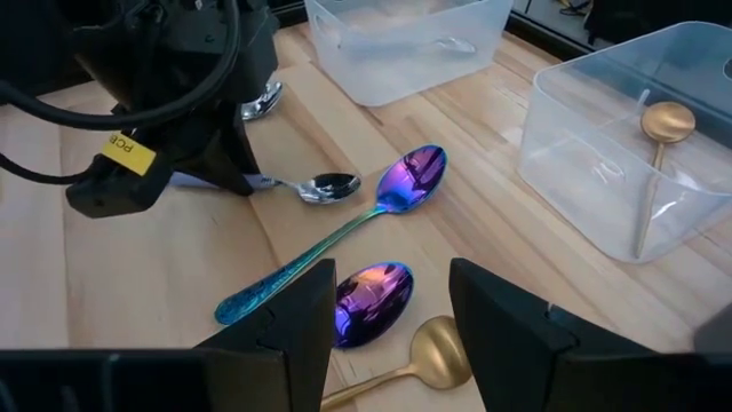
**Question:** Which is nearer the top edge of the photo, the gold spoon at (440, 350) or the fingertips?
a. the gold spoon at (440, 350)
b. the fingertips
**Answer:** b. the fingertips

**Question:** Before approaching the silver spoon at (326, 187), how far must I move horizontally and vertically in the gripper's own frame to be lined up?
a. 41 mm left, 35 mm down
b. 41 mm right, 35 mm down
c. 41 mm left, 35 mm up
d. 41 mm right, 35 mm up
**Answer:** a. 41 mm left, 35 mm down

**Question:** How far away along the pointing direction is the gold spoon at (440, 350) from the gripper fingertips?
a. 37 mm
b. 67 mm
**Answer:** b. 67 mm

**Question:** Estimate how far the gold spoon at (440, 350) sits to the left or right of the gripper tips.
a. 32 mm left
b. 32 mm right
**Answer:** b. 32 mm right

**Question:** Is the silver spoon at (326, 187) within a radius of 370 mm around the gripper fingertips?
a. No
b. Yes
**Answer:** b. Yes

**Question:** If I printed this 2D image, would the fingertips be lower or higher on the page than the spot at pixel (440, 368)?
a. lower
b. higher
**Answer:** b. higher

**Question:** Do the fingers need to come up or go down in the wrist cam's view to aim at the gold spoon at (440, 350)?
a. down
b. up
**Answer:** a. down

